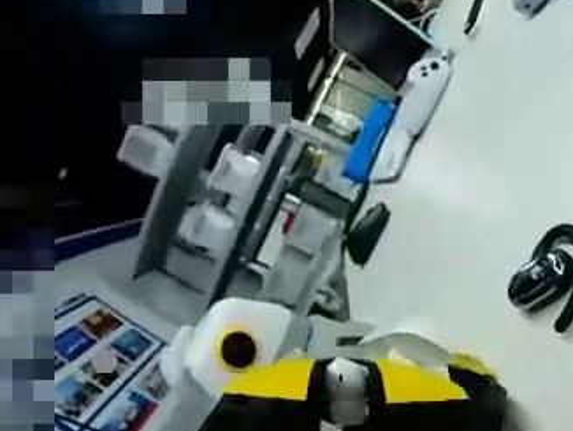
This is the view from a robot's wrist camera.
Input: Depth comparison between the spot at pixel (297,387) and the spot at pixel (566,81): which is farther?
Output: It would be the spot at pixel (566,81).
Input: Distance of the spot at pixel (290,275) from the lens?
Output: The camera is 2.28 m from the spot at pixel (290,275).
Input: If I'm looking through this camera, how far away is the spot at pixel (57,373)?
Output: 1.28 m.
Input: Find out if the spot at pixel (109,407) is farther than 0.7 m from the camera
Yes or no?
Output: yes
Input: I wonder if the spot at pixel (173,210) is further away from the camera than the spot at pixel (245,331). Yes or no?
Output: yes
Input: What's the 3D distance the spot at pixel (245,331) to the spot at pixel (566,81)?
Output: Best guess: 0.24 m.
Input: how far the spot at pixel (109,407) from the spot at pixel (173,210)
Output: Somewhere around 1.45 m.
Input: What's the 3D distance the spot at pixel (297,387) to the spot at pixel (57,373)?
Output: The distance is about 1.69 m.
